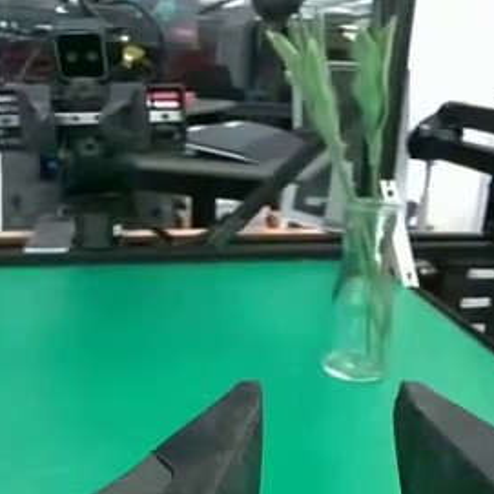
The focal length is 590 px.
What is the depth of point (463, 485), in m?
0.08
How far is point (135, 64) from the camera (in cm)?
56.0
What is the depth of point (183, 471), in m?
0.07
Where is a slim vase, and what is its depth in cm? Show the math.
Location: (365, 290)
Edges: (352, 379), (378, 198)
Size in pixels = sqrt((378 - 352)^2 + (379 - 198)^2) = 183 px
True size: about 15.5 cm
Depth = focal length * true size / size in pixels = 590 * 15.5 / 183 = 50.0 cm
